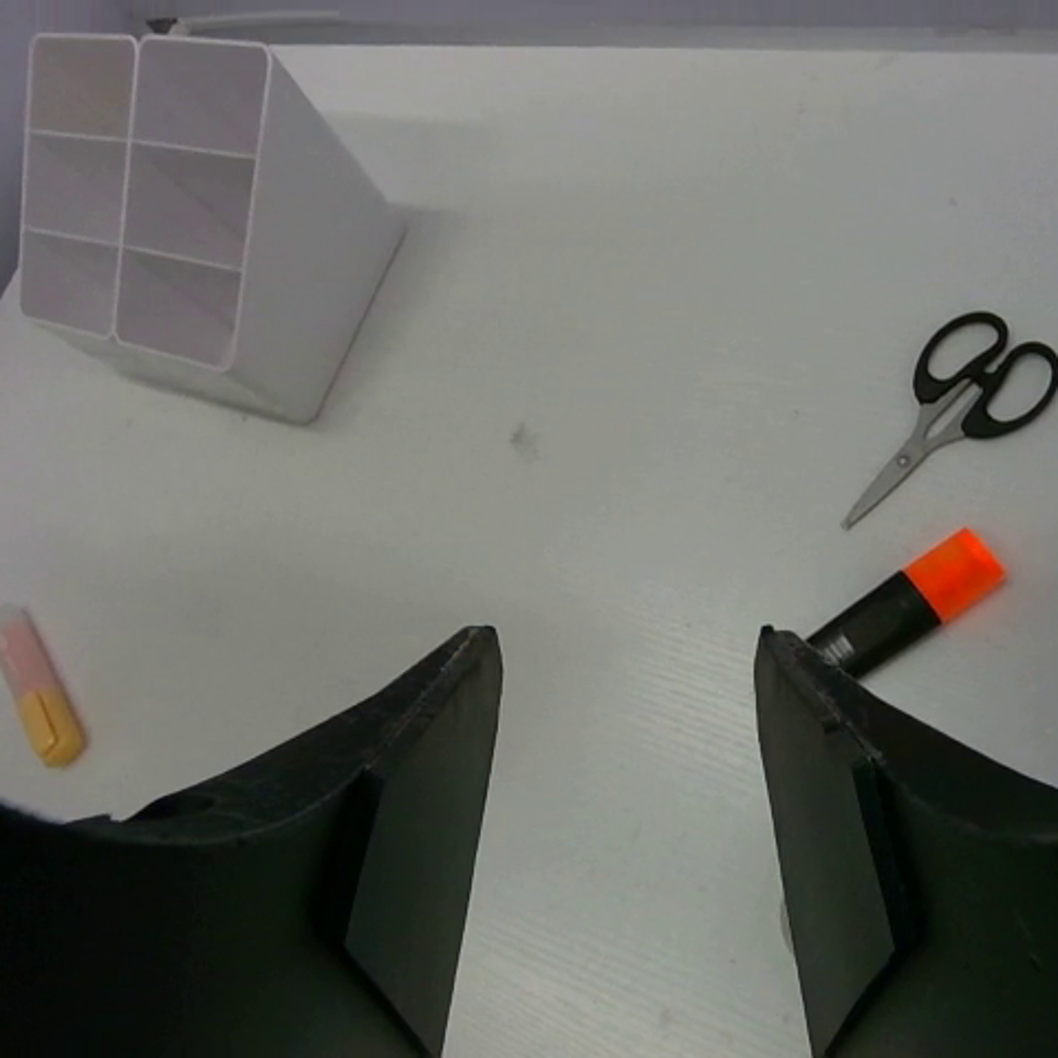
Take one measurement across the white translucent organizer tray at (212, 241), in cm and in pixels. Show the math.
Physical span: about 22.1 cm
Edge pixels: (22, 214), (398, 239)
Span in pixels = sqrt((398 - 22)^2 + (239 - 214)^2) = 377 px
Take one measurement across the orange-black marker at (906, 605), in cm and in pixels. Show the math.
Physical span: about 2.6 cm
Edge pixels: (888, 578), (925, 633)
Span in pixels = sqrt((925 - 888)^2 + (633 - 578)^2) = 66 px
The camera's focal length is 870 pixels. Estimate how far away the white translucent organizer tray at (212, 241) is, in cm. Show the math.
Distance = focal length * physical span / span in pixels = 870 * 22.1 / 377 = 51.0 cm
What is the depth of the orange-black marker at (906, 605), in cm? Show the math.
Distance = focal length * physical span / span in pixels = 870 * 2.6 / 66 = 34.3 cm
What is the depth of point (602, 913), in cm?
36.3
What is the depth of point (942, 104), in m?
0.437
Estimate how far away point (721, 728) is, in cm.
37.3
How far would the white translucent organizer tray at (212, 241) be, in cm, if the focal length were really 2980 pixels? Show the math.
Distance = focal length * physical span / span in pixels = 2980 * 22.1 / 377 = 174.7 cm
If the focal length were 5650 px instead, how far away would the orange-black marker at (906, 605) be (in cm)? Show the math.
Distance = focal length * physical span / span in pixels = 5650 * 2.6 / 66 = 222.6 cm
